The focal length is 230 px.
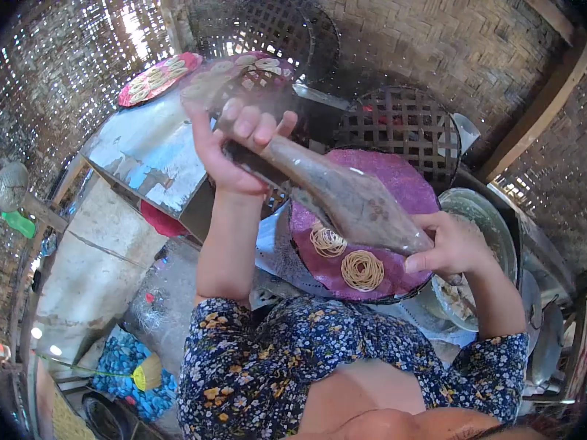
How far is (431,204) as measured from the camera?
1.517 ft

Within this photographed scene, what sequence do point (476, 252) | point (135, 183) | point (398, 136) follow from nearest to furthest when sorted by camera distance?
point (476, 252) → point (135, 183) → point (398, 136)

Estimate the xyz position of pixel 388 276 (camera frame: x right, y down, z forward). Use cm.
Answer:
(17.8, 10.7, 38.9)

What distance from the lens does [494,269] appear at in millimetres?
187

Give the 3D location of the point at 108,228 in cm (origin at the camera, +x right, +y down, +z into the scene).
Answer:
(-89.8, 4.0, 81.6)

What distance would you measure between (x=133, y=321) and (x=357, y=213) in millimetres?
1634

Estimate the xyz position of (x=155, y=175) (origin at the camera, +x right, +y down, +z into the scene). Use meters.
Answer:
(-0.322, -0.103, 0.449)

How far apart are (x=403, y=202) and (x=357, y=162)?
0.14m

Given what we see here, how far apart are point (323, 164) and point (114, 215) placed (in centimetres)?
109.2

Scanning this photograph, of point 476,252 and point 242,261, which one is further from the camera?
point 242,261

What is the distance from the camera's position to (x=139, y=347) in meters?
1.08

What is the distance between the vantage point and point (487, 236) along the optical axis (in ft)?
1.85

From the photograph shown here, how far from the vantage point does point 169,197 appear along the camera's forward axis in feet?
1.39

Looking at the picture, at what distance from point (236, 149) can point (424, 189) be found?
1.498 ft

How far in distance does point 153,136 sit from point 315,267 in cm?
53.8

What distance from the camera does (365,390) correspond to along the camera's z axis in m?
0.18

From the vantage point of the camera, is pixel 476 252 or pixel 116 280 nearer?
pixel 476 252

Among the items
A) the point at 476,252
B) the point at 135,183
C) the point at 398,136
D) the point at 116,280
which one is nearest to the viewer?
the point at 476,252

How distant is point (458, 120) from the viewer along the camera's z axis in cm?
56.2

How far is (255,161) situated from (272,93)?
0.41 m

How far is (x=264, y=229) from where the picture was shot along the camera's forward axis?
25.66 inches

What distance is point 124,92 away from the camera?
0.59m

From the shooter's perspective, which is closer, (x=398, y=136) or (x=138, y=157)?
(x=138, y=157)
